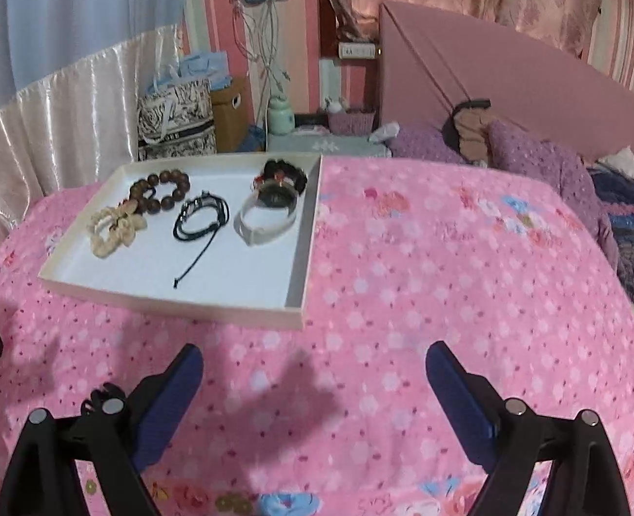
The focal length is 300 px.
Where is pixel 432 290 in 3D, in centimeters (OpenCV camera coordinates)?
(11.1, 3.1, 27.4)

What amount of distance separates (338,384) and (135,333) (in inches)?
7.75

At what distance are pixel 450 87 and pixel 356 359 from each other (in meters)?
1.178

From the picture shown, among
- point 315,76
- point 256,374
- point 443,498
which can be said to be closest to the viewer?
point 443,498

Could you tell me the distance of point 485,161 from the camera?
2.975ft

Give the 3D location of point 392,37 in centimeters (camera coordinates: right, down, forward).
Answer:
(28.2, -81.4, 87.0)

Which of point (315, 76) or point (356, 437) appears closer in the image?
point (356, 437)

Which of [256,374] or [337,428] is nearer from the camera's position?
[337,428]

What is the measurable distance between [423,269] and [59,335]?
409 mm

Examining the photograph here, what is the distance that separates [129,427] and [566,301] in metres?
0.382

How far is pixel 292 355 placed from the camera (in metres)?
0.239

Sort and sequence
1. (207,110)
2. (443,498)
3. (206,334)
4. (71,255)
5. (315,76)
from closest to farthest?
(443,498), (206,334), (71,255), (207,110), (315,76)

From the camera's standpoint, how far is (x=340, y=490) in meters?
0.164

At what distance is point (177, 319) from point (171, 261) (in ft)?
0.254

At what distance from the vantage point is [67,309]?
26.0cm

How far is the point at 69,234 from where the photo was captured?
0.302 meters

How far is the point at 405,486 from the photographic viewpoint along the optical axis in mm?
162

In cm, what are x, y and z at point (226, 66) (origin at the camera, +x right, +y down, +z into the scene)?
(-36.5, -78.3, 100.7)

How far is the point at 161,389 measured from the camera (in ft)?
0.246

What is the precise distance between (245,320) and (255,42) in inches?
46.32

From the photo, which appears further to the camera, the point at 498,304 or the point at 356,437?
the point at 498,304

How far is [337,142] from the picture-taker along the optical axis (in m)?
1.115

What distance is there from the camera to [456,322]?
0.818 feet
